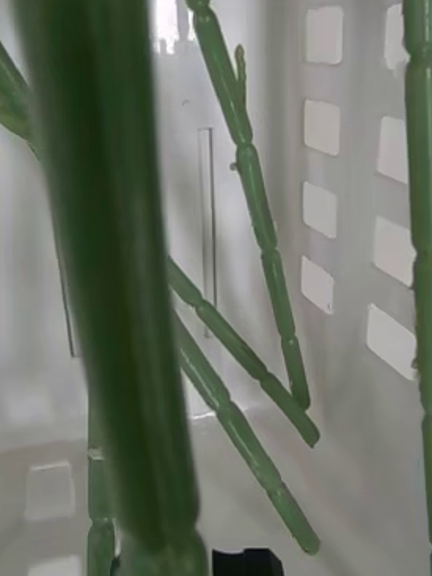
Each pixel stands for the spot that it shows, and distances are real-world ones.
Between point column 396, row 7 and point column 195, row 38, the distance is 6.4 centimeters.
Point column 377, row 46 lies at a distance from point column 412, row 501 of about 11.7 centimeters.
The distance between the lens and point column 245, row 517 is 19.4 centimeters.
